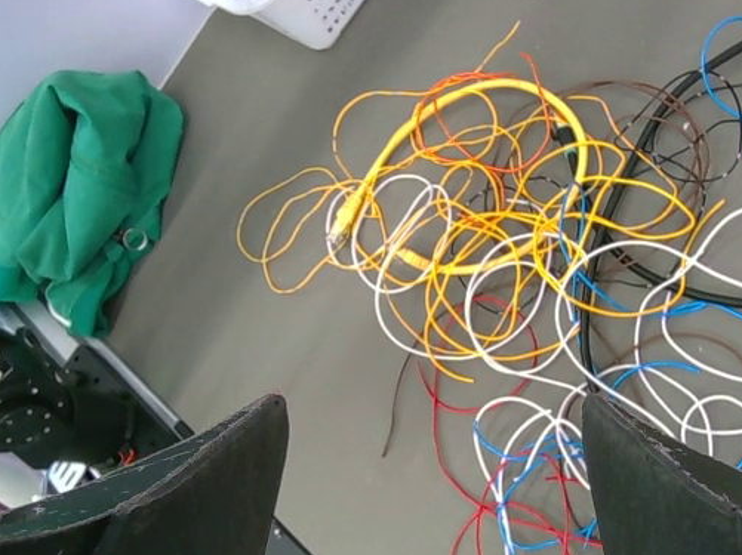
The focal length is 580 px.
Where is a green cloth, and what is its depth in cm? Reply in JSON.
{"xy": [74, 175], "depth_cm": 49.1}
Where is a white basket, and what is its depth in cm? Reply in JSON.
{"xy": [308, 5], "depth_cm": 48.1}
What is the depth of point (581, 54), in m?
0.44
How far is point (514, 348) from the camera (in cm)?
40.2
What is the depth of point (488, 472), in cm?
38.9
